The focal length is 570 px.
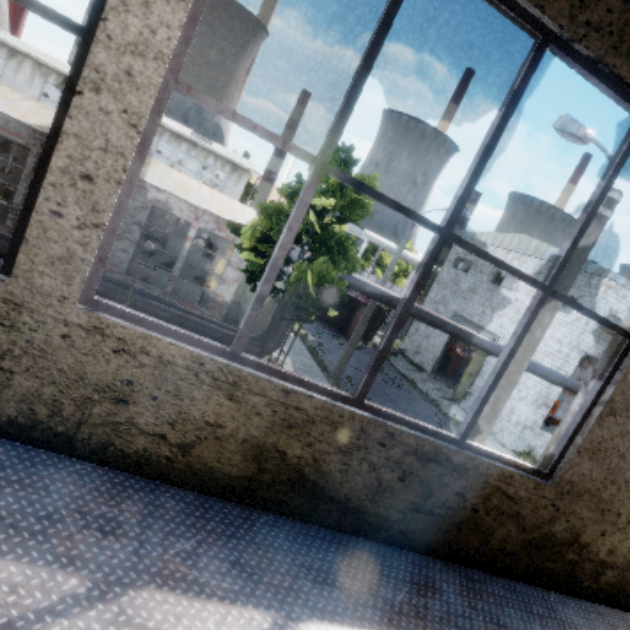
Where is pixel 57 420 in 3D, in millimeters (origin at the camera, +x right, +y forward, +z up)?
(-1530, 3397, -650)

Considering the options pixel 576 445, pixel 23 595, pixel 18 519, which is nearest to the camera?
pixel 23 595

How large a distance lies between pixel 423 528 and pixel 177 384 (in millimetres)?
2197

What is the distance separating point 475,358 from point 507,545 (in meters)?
32.8

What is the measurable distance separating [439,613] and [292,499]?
1250 mm

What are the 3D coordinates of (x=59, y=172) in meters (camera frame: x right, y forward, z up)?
(-1.32, 3.10, 0.71)

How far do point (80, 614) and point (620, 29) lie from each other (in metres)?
4.33

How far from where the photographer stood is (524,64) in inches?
142

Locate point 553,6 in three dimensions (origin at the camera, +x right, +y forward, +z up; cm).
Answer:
(139, 345, 176)

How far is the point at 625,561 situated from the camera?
4.81 meters

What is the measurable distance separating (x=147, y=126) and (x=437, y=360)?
3892 centimetres

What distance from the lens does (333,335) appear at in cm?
4114

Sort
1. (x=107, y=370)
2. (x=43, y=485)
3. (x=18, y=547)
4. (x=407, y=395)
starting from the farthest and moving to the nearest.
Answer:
(x=407, y=395) → (x=107, y=370) → (x=43, y=485) → (x=18, y=547)

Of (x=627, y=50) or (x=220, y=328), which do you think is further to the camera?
(x=220, y=328)

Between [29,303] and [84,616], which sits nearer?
[84,616]

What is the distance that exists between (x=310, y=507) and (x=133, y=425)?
1.36m

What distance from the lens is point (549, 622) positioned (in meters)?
4.13

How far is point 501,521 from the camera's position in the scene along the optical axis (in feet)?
14.3

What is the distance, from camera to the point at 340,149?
68.2 ft

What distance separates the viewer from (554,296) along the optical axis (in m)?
4.02

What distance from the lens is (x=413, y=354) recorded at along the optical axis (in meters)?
47.1

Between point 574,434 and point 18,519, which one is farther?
point 574,434

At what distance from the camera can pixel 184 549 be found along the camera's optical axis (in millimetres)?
3080
